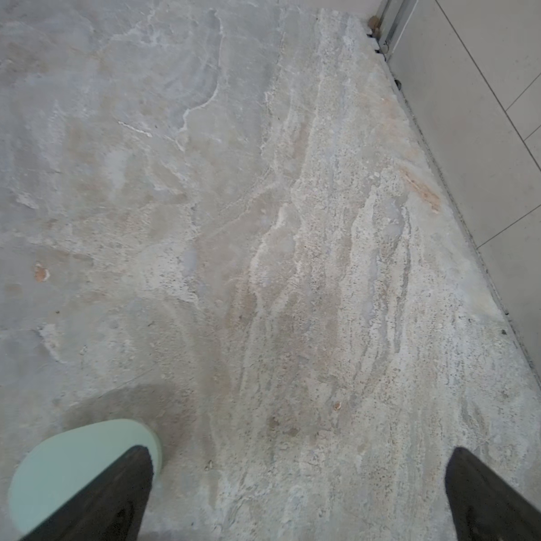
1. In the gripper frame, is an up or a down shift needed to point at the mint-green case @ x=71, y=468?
down
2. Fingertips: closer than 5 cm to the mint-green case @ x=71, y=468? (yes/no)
no
